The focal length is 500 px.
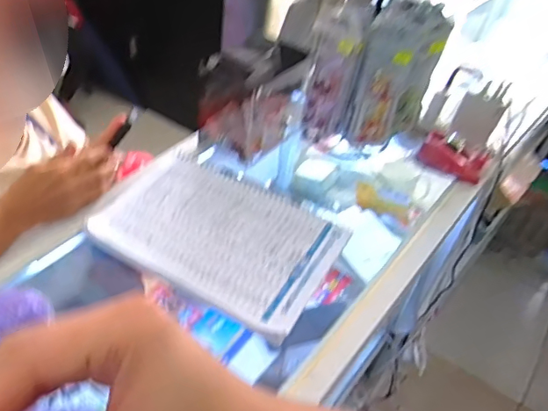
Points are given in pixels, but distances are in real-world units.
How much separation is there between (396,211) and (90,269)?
58.6cm

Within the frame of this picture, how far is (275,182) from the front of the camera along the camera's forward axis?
111.0cm

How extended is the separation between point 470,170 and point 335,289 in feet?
1.015

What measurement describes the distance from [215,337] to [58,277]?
0.974 ft

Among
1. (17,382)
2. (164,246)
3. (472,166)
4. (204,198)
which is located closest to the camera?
(17,382)

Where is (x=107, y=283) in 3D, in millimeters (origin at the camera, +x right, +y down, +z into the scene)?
(-302, 141, 858)

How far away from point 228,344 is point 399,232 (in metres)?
0.396

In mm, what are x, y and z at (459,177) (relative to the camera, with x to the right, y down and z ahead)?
(278, -39, 796)

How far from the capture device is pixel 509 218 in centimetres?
212.2

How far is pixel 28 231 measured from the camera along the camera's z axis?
589mm

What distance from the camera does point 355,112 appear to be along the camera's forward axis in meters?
0.738

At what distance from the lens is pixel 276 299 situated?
1.881ft

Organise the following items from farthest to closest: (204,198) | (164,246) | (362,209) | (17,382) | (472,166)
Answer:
(362,209)
(472,166)
(204,198)
(164,246)
(17,382)

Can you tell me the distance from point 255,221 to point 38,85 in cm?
44.5

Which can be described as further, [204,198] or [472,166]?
[472,166]

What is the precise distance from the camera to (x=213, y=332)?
84.2 cm

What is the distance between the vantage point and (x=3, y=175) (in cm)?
67.6

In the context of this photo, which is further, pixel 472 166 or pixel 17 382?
pixel 472 166

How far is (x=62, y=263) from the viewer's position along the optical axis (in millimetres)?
829

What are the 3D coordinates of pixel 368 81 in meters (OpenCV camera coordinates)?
(0.125, -0.168, 0.712)

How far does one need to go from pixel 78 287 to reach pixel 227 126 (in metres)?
0.388

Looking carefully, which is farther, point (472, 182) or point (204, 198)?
point (472, 182)

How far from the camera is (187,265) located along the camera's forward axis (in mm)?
594
